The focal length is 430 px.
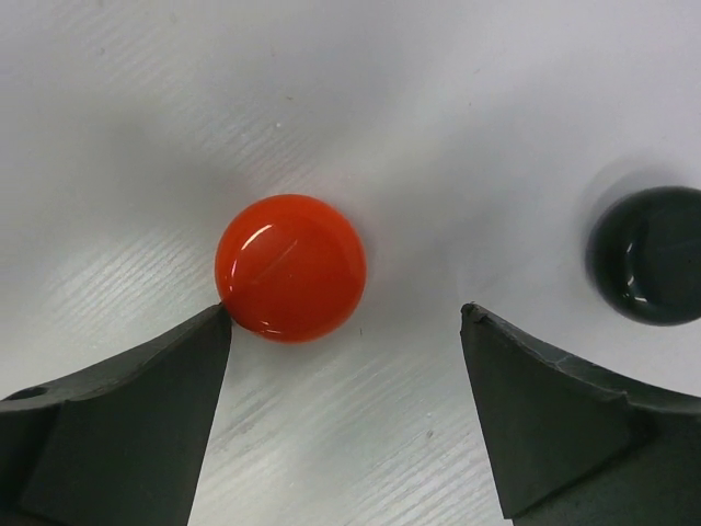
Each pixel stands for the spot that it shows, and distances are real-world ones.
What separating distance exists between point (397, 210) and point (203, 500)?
0.130 metres

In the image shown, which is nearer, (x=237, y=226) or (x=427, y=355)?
(x=237, y=226)

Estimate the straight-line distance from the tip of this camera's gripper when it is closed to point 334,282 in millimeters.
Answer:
16

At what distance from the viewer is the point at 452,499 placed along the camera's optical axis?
16.7 centimetres

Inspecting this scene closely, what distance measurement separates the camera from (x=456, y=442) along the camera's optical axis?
16.4cm

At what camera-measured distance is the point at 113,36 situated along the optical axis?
13.7cm

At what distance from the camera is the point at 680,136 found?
0.156m

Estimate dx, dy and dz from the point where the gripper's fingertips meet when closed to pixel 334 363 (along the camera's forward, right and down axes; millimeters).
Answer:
(7, -4, 19)

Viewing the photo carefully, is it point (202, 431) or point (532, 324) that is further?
point (532, 324)

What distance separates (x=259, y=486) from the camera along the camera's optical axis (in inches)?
6.31

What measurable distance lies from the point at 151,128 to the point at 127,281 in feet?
0.172

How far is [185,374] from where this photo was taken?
107 mm

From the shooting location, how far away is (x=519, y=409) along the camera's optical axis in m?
0.099

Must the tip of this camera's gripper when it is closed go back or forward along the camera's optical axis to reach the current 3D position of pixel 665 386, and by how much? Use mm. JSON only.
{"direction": "forward", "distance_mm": 19}

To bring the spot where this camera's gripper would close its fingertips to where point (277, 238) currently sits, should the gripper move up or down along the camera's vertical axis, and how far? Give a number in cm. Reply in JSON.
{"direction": "up", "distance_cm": 2.5}

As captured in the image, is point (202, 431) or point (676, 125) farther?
point (676, 125)

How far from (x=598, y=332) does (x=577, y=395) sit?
0.343ft

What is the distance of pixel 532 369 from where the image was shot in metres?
0.092

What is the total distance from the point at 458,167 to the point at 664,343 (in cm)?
10.8

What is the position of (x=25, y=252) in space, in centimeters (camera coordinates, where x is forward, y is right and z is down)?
(14.4, -11.0, -0.4)

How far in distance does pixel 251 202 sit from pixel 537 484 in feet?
0.379

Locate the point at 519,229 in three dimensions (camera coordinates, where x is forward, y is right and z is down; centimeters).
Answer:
(15.6, 6.2, -1.3)

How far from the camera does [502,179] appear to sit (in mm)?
153

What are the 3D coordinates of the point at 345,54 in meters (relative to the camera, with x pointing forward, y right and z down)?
(0.143, -0.002, -0.071)

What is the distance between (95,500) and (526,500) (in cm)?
8.8
